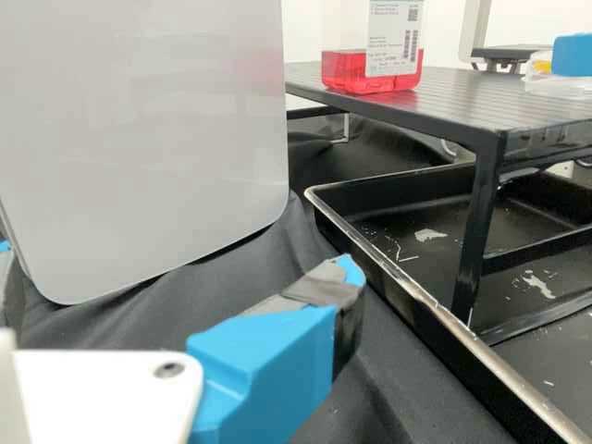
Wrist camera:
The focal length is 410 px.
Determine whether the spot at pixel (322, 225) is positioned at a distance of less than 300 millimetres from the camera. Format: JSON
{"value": false}
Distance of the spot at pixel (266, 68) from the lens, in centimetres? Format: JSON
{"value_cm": 40.7}
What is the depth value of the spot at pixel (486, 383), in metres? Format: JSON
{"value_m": 0.238}
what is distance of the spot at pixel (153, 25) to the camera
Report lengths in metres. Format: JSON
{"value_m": 0.319}
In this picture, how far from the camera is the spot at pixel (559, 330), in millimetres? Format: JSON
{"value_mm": 305}
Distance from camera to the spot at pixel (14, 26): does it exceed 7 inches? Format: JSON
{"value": true}
